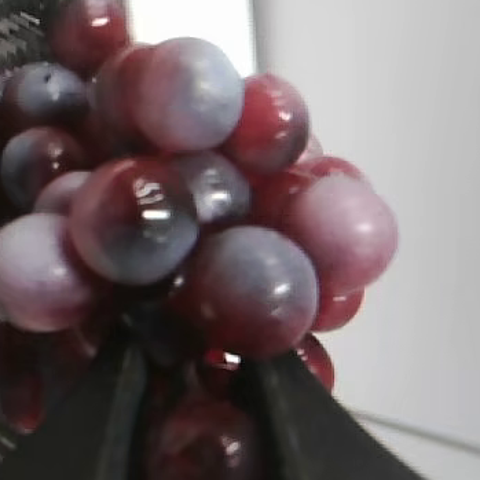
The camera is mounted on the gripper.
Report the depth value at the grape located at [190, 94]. 0.106 m from the camera.
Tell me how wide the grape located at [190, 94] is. About 0.017 m, judging by the image.
